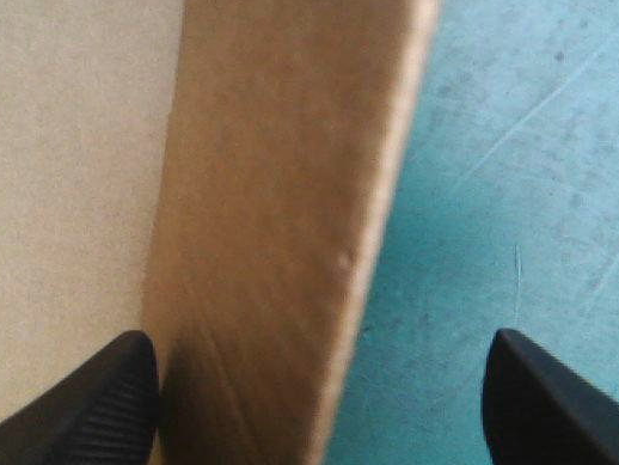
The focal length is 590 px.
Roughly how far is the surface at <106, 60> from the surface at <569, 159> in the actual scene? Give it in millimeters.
129 mm
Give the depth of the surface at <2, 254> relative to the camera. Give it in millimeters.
178 mm
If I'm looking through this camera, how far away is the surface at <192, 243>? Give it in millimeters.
130 mm
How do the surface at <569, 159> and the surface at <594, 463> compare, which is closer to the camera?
The surface at <594, 463>
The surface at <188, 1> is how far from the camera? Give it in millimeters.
150 mm
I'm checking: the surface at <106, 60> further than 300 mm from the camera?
No
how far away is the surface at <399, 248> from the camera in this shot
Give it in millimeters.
169 mm
